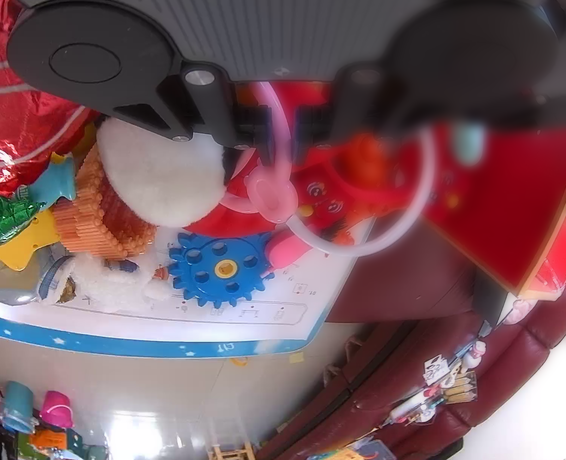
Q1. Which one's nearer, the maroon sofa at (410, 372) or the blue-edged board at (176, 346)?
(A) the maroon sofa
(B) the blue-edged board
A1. (B) the blue-edged board

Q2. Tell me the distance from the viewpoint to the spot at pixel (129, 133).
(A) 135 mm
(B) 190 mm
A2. (A) 135 mm

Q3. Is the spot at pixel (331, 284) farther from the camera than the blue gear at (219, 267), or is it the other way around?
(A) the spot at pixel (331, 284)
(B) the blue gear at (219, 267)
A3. (A) the spot at pixel (331, 284)

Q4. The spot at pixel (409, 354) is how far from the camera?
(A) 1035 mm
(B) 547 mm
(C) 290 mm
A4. (A) 1035 mm

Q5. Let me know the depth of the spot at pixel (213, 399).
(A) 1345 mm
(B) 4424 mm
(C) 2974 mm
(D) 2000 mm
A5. (A) 1345 mm

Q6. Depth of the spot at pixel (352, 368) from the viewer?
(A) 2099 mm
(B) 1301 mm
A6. (B) 1301 mm

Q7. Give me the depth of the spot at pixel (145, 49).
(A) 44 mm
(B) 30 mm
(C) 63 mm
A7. (A) 44 mm

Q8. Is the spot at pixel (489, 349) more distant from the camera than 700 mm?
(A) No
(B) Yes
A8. (B) Yes

